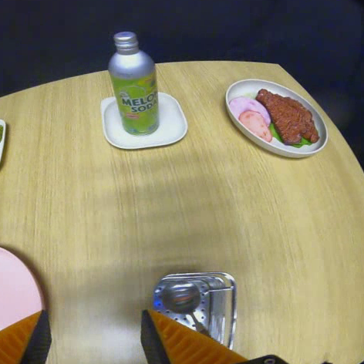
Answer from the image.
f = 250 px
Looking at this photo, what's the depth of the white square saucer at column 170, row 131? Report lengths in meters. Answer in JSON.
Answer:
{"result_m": 0.403}
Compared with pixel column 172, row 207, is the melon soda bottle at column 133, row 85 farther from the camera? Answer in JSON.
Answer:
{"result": false}
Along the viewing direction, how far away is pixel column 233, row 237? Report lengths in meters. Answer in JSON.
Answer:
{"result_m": 0.320}
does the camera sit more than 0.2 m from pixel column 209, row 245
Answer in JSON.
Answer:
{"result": true}
